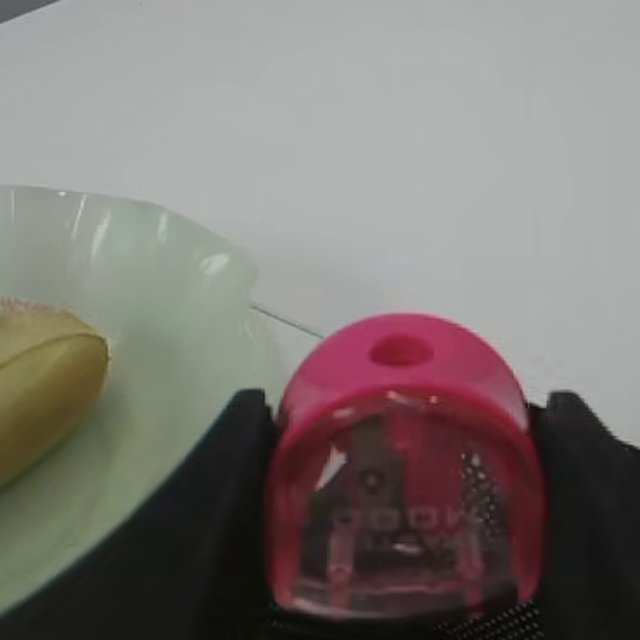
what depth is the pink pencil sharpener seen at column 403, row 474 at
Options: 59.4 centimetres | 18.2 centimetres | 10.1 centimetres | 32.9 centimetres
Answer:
10.1 centimetres
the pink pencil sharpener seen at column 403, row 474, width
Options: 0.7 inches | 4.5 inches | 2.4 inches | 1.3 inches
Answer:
1.3 inches
